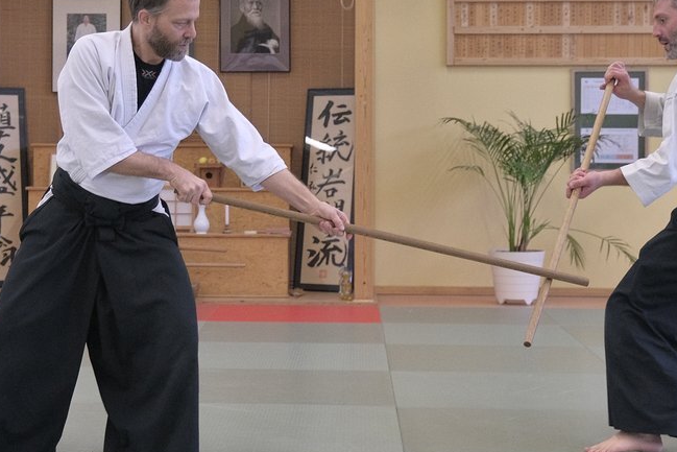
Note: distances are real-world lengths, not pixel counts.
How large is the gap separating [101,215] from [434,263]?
4.30 meters

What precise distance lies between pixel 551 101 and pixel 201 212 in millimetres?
2340

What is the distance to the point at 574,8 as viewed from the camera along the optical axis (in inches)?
274

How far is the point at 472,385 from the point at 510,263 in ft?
2.68

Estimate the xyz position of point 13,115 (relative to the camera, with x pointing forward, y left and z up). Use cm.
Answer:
(722, 210, 72)

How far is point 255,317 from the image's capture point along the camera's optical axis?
20.0 feet

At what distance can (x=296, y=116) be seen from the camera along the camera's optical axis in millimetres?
7367

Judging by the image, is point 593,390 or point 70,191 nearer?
point 70,191

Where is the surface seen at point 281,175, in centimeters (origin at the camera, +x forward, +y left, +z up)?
(320, 17, 15)

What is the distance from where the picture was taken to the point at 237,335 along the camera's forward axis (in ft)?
17.9

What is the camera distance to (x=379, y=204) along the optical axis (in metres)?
7.12

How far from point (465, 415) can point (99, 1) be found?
4607mm

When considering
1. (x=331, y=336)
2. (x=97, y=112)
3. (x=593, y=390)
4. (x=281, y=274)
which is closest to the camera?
(x=97, y=112)

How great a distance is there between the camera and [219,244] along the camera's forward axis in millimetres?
6784

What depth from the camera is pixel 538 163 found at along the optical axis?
21.5 ft

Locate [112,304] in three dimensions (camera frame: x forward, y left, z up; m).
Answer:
(3.07, 0.62, -0.22)

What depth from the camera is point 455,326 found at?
5.80 meters

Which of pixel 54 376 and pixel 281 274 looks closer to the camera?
pixel 54 376

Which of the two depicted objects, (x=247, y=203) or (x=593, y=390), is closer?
(x=247, y=203)

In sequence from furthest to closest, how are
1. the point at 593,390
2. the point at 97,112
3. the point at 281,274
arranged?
the point at 281,274
the point at 593,390
the point at 97,112

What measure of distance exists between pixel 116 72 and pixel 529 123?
444 centimetres

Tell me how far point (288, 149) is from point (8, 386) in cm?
429

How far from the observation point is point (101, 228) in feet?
10.1
